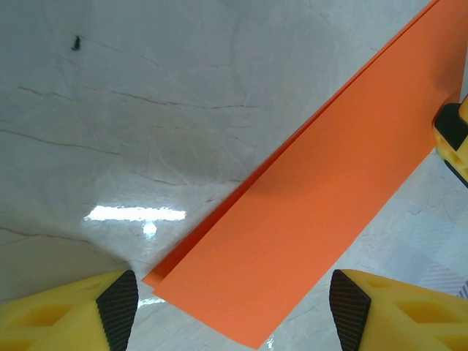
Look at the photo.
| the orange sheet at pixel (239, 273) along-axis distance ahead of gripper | 25 mm. |
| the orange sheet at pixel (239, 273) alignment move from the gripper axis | 3 mm right; 20 mm down. |
